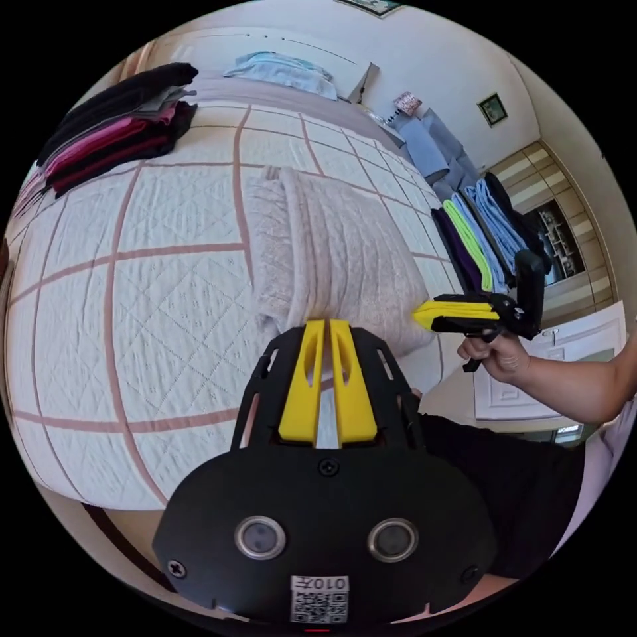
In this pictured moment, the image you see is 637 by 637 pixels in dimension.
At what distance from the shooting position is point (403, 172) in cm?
58.5

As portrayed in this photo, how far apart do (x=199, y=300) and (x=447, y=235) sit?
2.435ft

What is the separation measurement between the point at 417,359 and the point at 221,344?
12.66 inches

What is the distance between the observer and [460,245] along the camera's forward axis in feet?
1.63

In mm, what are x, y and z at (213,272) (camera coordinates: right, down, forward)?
(-121, -60, 185)

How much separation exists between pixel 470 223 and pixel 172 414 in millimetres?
835

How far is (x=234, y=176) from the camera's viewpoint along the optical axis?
0.22 m

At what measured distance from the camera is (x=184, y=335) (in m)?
0.16

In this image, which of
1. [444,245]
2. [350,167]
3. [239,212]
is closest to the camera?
[239,212]

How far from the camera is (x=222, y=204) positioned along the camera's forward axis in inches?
8.14

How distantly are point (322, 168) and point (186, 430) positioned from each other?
1.610 feet

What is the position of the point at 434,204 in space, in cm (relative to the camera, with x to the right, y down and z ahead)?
(50.5, -53.7, 63.2)

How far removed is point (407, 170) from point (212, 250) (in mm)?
939

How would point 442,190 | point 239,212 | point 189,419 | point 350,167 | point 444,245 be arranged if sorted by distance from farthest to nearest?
point 442,190
point 444,245
point 350,167
point 239,212
point 189,419

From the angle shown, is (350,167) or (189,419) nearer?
(189,419)

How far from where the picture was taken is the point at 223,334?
6.99 inches

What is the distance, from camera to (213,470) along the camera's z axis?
4.3 centimetres

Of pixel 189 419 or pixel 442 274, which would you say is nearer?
pixel 189 419

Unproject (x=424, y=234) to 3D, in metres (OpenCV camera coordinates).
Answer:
(0.313, -0.275, 0.473)

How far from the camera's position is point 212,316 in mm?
176

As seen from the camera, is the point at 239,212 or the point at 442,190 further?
the point at 442,190

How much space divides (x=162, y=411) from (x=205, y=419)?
4.5 centimetres

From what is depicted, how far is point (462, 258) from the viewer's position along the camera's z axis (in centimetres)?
50.4
